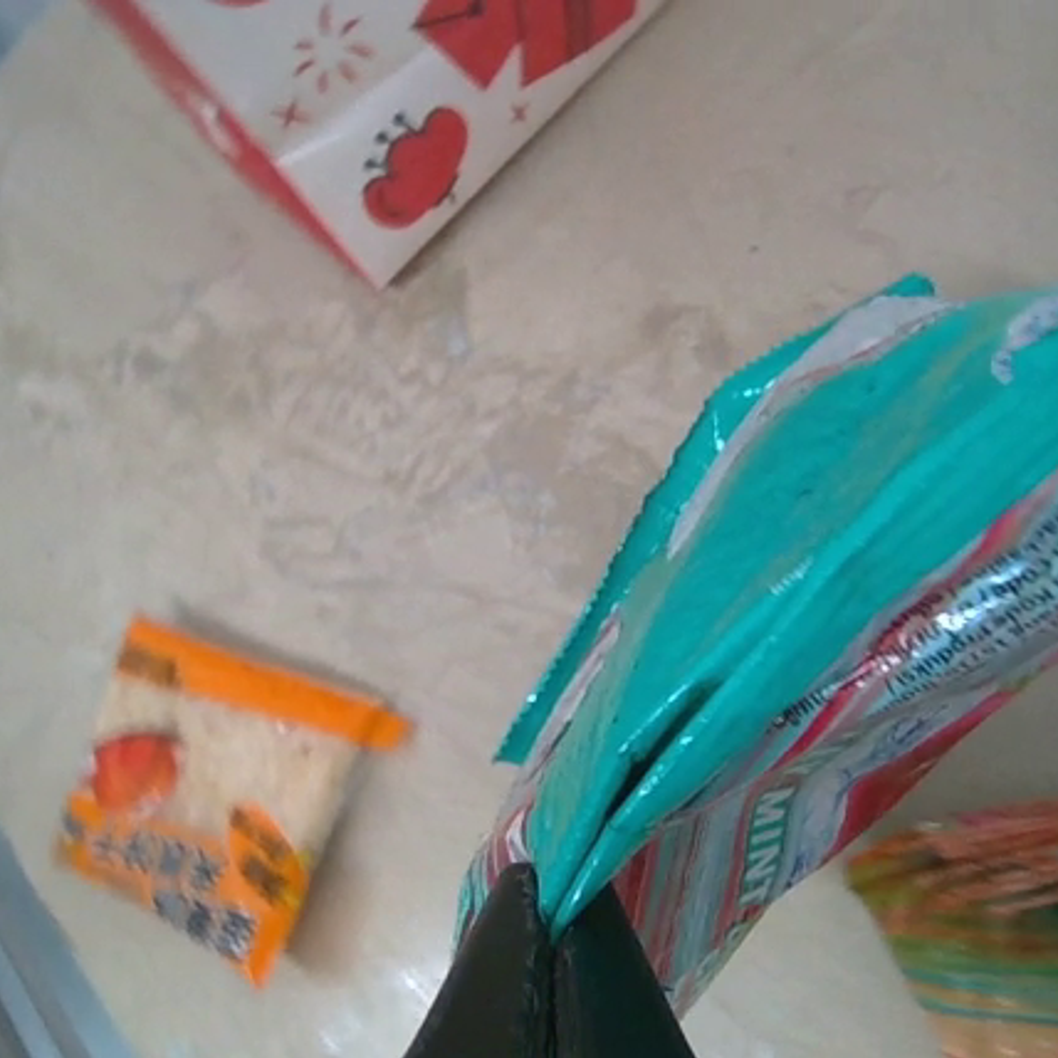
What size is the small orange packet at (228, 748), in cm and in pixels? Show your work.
Real size ≈ 7.2 cm
Endpoints: (141, 901), (277, 665)
Apparent size = √((277 - 141)² + (901 - 665)²) = 272 px
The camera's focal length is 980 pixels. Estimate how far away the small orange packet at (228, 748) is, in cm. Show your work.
Distance from the camera = focal length × real size / apparent size = 980 × 7.2 / 272 = 25.9 cm
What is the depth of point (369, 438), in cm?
30.0
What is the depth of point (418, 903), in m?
0.247
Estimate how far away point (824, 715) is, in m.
0.089
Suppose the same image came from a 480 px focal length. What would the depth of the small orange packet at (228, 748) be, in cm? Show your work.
Distance from the camera = focal length × real size / apparent size = 480 × 7.2 / 272 = 12.7 cm
